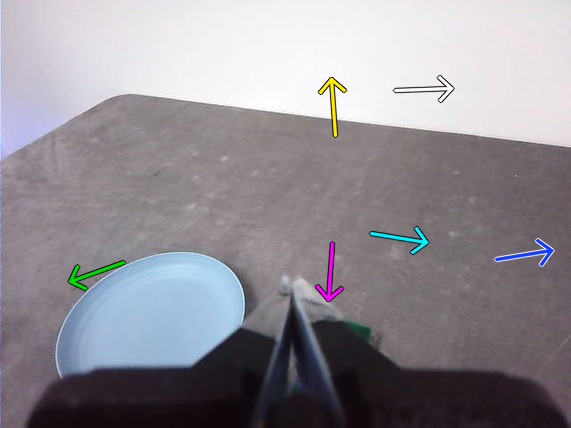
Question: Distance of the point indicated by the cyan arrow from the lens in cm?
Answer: About 53 centimeters.

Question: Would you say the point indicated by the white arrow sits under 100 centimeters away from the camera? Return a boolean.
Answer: True

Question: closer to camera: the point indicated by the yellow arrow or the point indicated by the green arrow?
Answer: The point indicated by the green arrow.

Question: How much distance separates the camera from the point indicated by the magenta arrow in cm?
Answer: About 48 centimeters.

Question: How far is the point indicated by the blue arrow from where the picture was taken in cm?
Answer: About 50 centimeters.

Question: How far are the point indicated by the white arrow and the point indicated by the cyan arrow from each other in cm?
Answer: About 33 centimeters.

